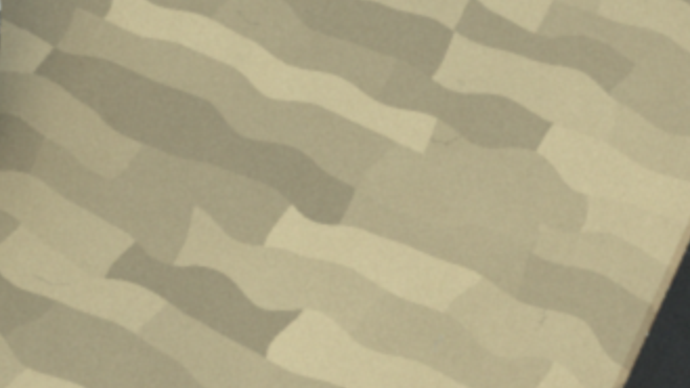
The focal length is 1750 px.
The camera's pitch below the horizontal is 57 deg.
